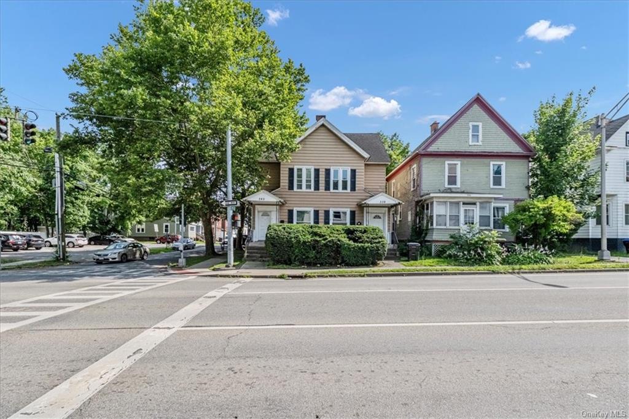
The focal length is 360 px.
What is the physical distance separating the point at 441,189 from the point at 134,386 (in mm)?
23345

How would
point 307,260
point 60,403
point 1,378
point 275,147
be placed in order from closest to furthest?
point 60,403 → point 1,378 → point 307,260 → point 275,147

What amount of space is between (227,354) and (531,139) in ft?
94.5

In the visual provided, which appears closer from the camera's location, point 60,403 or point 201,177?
point 60,403

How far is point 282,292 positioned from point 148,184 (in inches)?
503

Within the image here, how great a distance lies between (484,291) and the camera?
10.4 meters

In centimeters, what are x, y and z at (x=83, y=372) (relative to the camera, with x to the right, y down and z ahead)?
(-301, 213, 468)

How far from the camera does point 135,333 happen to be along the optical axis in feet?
20.8

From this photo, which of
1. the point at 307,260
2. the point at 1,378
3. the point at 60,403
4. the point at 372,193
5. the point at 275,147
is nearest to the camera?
the point at 60,403

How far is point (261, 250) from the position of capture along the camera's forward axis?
22.2 m

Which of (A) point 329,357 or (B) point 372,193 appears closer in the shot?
(A) point 329,357

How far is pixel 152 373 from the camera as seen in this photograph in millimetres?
4570

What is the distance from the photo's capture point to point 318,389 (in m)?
4.08

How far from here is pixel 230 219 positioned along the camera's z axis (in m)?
19.3

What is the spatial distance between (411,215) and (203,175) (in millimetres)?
15493

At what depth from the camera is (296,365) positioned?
479 cm

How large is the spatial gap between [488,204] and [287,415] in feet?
76.6

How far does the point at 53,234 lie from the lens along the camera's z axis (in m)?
52.0

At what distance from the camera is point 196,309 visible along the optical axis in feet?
27.5

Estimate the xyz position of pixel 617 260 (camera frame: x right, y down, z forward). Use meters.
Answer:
(15.08, 2.56, 17.84)

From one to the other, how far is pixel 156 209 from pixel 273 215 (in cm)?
968

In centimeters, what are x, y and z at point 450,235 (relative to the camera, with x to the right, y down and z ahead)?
(788, 151, 2073)
